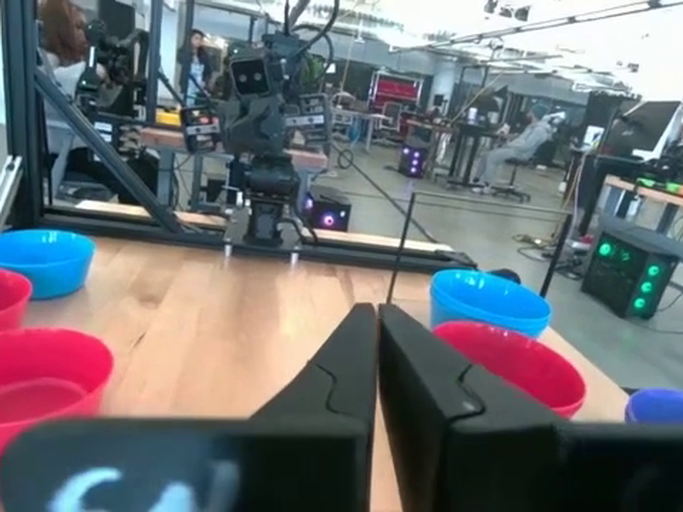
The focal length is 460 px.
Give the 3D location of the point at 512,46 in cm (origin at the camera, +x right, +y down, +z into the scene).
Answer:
(157.0, -192.3, 419.2)

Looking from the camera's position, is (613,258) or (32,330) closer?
(32,330)

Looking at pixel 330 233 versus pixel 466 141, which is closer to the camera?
pixel 330 233

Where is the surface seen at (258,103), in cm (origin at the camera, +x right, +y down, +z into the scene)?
(-10.5, -19.3, 57.2)

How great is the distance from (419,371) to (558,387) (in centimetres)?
37.8

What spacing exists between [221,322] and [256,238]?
0.765 ft

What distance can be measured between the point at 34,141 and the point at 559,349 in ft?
2.48

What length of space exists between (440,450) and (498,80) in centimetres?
475.3

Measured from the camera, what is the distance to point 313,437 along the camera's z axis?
0.03 m

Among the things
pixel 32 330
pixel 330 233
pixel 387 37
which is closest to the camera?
pixel 32 330

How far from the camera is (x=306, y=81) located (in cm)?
61.0

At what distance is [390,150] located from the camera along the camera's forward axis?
4352 mm

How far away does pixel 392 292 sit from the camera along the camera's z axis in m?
0.63

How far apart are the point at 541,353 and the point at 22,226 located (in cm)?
69.9

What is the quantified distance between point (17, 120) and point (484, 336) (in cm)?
66.6

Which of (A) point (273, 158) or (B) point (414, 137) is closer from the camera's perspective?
(A) point (273, 158)

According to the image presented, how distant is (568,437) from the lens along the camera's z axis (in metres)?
0.04

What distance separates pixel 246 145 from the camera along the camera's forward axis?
584 mm

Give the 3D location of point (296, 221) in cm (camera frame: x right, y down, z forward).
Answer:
(-7.2, -5.6, 73.5)

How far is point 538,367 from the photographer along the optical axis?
1.368 feet

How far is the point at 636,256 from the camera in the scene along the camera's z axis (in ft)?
9.09

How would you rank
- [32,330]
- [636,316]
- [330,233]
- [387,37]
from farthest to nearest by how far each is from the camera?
[387,37]
[636,316]
[330,233]
[32,330]

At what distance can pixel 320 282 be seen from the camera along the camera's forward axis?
688mm
